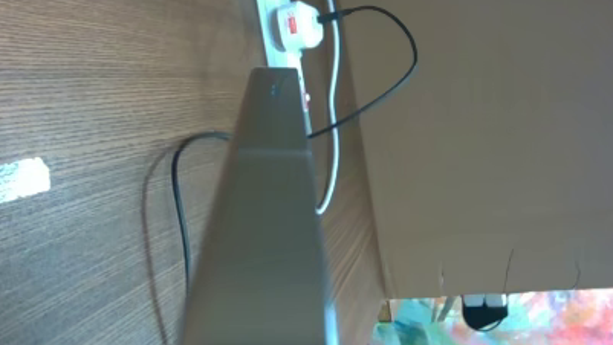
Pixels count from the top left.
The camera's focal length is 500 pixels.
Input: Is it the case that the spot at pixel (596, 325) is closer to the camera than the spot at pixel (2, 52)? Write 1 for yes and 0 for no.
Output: 0
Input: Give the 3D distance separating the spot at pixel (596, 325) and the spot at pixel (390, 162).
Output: 79.3 inches
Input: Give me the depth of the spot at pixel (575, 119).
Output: 33.8 inches
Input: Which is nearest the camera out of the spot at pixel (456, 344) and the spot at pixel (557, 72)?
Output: The spot at pixel (557, 72)
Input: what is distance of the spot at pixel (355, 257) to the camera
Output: 32.3 inches
